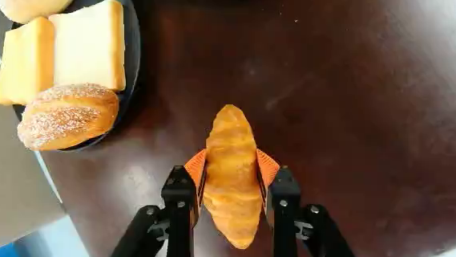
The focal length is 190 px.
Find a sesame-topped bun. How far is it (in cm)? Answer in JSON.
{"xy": [67, 118], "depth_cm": 19.2}
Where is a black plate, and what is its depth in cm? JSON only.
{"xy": [133, 48], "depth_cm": 23.5}
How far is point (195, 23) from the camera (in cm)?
22.1
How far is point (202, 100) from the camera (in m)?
0.221
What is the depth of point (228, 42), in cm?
21.2
